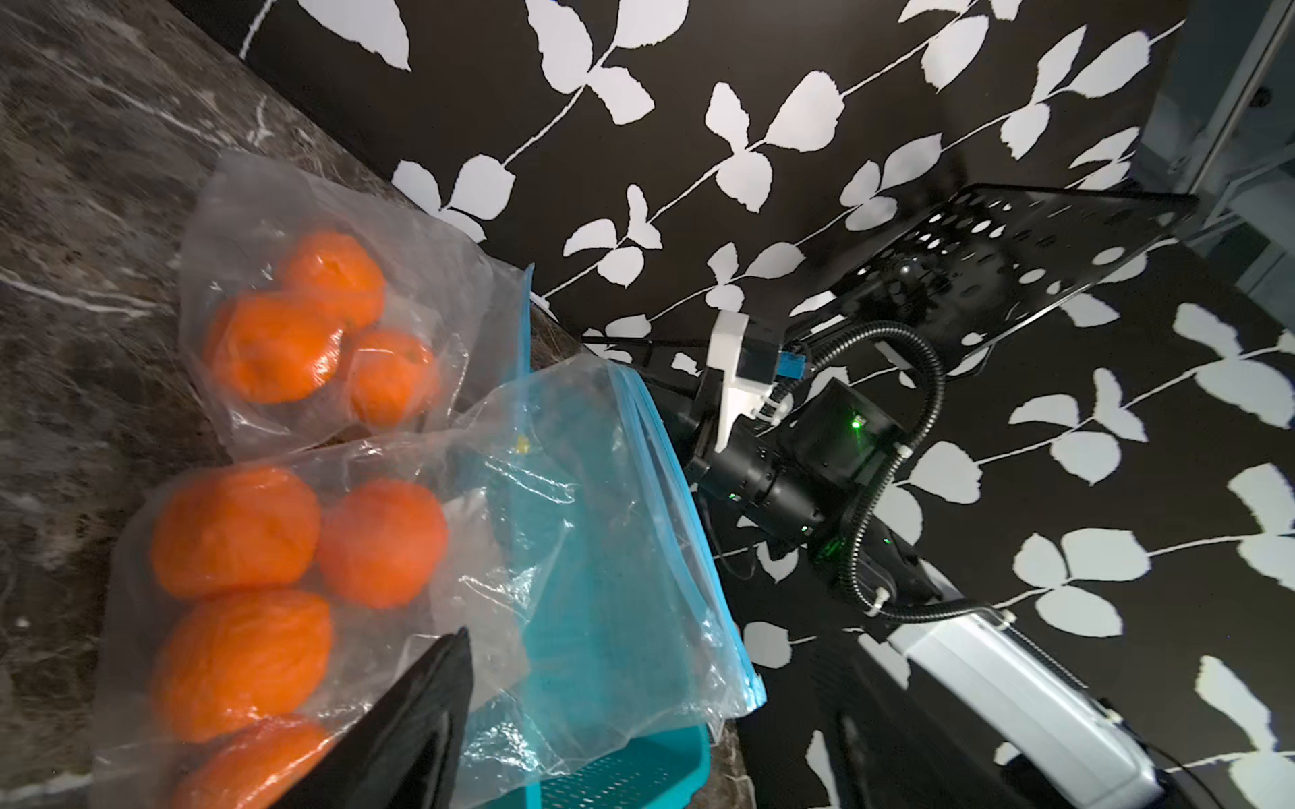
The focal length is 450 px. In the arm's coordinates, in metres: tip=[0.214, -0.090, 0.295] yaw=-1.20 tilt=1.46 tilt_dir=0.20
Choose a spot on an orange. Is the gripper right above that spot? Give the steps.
Orange: pixel (240, 667)
Going straight down, the gripper lands: below the image
Gap right in the image ≈ -0.003 m
Gap up in the image ≈ 0.042 m
Image right, in the arm's axes = (cos(yaw), sin(yaw)) = (cos(-1.20), sin(-1.20)) = (0.362, -0.932)
Image up, in the arm's axes = (-sin(yaw), cos(yaw)) = (0.932, 0.362)
Move = gap right · image right + gap up · image up = -0.003 · (0.362, -0.932) + 0.042 · (0.932, 0.362) = (0.038, 0.018) m
Goal = tip + move = (0.214, -0.090) + (0.038, 0.018) = (0.252, -0.072) m
Distance to move = √(0.038² + 0.018²) = 0.042 m
Lined up (within 0.02 m)? 0.042 ≥ 0.02, so no
